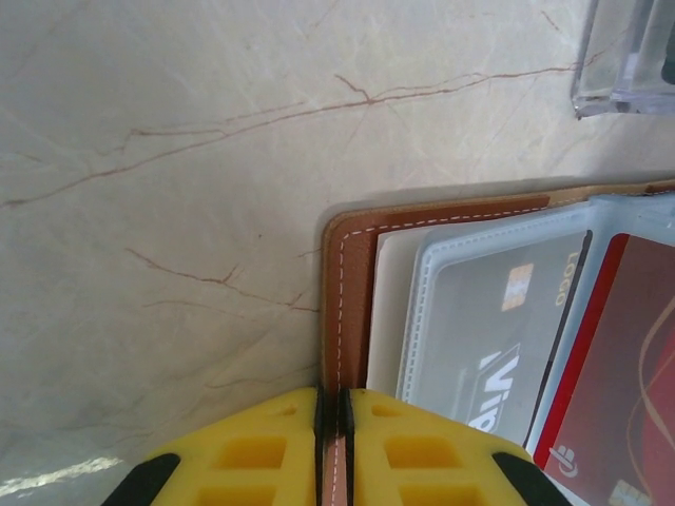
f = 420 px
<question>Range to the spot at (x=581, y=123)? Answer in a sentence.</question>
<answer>In camera coordinates, the spot at (x=581, y=123) has a depth of 3.9 in.</answer>
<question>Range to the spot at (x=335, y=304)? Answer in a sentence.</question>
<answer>In camera coordinates, the spot at (x=335, y=304) has a depth of 3.2 in.</answer>
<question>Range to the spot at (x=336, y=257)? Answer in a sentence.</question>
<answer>In camera coordinates, the spot at (x=336, y=257) has a depth of 3.1 in.</answer>
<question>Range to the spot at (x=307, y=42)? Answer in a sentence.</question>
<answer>In camera coordinates, the spot at (x=307, y=42) has a depth of 2.4 in.</answer>
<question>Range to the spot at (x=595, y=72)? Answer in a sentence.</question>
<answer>In camera coordinates, the spot at (x=595, y=72) has a depth of 3.8 in.</answer>
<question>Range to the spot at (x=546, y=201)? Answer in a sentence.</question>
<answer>In camera coordinates, the spot at (x=546, y=201) has a depth of 4.0 in.</answer>
